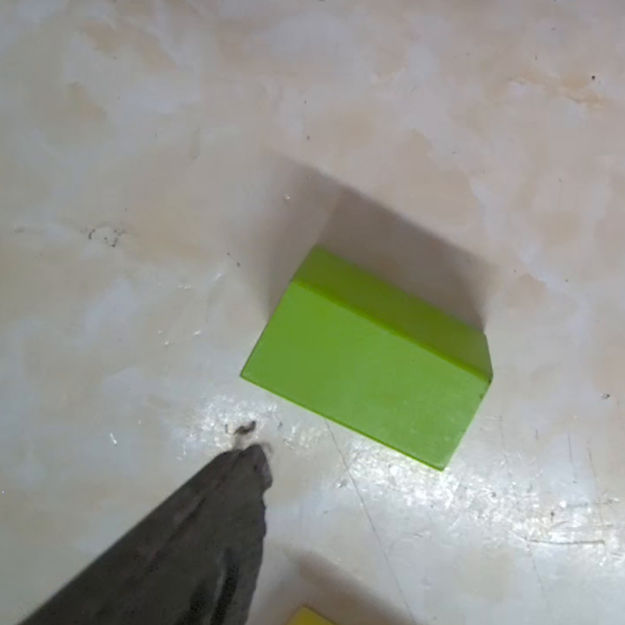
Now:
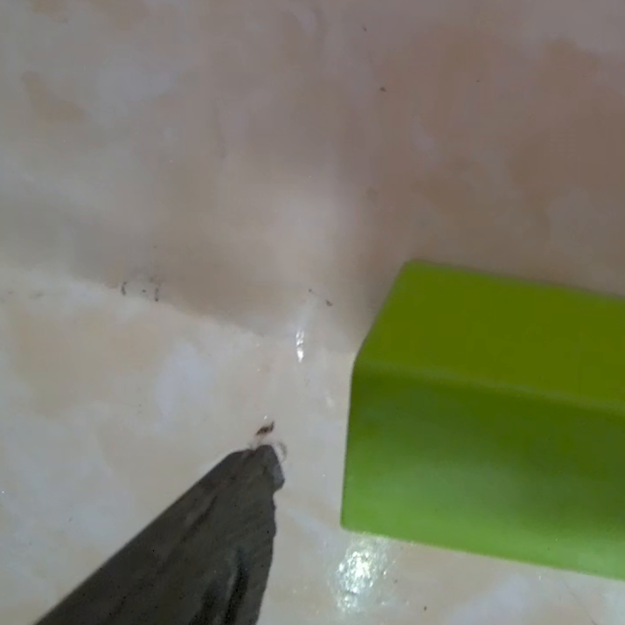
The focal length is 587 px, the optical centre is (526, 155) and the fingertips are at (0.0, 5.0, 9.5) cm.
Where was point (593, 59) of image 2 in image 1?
[430, 144]
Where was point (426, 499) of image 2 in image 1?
[297, 373]
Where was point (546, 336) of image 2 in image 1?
[379, 289]
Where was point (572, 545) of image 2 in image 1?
[370, 419]
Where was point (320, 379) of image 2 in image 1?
[218, 317]
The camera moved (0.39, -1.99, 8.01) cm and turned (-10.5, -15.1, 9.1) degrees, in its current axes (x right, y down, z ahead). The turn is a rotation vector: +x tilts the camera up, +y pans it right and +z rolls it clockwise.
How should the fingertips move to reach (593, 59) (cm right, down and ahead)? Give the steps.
In image 1: (430, 144)
Lens distortion: small, but non-square pixels can throw off triangulation
Depth by eye ≈ 9.4 cm
Right of the camera = (x - centre x) * depth / focal length = (593 - 526) * 9.4 / 587 = 1.1 cm
Down from the camera = (y - centre y) * depth / focal length = (59 - 155) * 9.4 / 587 = -1.5 cm
From the fingertips = (right, down, depth) - fingertips = (1.1, -1.5, 9.4) - (0.0, 5.0, 9.5) = (1.1, -6.5, -0.1) cm
If I closed now, would that point be between the fingertips? no
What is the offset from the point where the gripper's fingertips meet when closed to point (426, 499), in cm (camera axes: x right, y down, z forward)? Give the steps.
In image 1: (297, 373)
Lens distortion: small
With the camera's turn undone = (297, 373) rotated by (10.5, 15.1, -9.1) degrees = (493, 267)
Disparity in y = 267 - 499 = -232 px
Pixels from centre = 267 - 155 = 112 px
Depth = (focal length * move down - pixels from centre * move ahead) / disparity = (587 * (-1.99) - 112 * 8.01) / (-232) = (-1168.13 - 897.12) / (-232) = -2065.25 / (-232) = 8.9 cm
Right of the camera ≈ -1.5 cm
Down from the camera ≈ 4.9 cm
From the fingertips = (right, down, depth) - fingertips = (-1.5, 4.9, 8.9) - (0.0, 5.0, 9.5) = (-1.5, -0.1, -0.6) cm
If I closed now, would that point be between the fingertips? yes
